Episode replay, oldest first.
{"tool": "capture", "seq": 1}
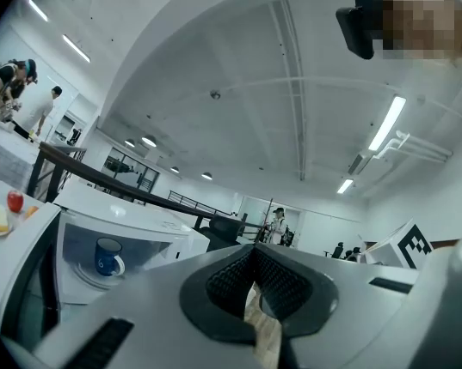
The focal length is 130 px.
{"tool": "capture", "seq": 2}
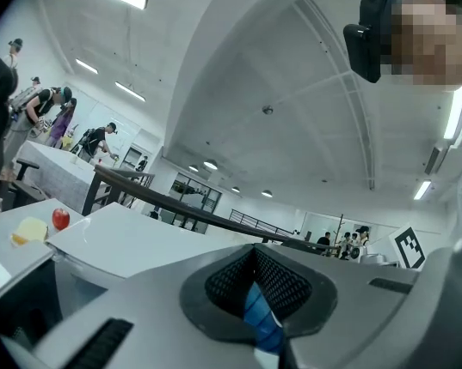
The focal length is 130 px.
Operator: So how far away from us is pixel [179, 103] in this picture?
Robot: ~1.70 meters.
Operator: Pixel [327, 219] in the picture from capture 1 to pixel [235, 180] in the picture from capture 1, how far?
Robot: ~4.19 meters.
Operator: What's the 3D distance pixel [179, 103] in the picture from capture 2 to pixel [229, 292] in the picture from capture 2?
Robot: ~2.20 meters.
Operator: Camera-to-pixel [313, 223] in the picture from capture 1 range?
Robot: ~4.34 meters.
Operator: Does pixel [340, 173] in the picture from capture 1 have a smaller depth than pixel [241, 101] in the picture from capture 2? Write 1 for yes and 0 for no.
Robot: 0
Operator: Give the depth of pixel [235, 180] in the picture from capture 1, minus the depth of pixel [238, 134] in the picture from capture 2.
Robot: 2.02 meters.
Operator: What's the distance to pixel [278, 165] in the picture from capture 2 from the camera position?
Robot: ~4.49 meters.
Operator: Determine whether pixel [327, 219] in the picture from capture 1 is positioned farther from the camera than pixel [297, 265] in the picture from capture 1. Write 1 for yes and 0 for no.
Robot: 1
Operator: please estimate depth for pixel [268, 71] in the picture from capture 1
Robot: ~1.74 meters.
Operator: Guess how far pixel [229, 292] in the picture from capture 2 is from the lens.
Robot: ~0.07 meters.
